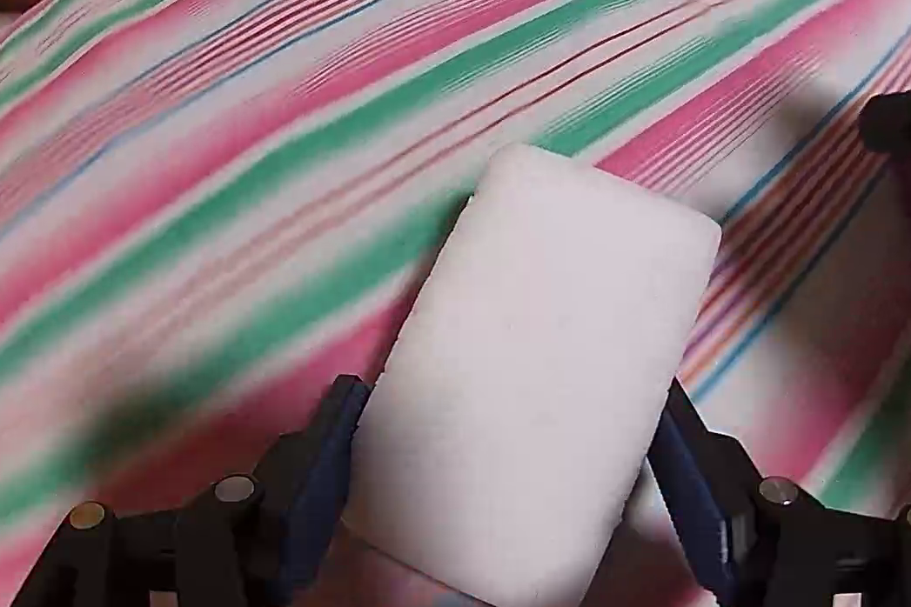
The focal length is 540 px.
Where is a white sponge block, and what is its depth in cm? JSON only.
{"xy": [508, 423], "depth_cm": 10.4}
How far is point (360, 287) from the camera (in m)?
0.14
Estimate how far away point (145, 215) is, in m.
0.14
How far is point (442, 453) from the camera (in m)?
0.10
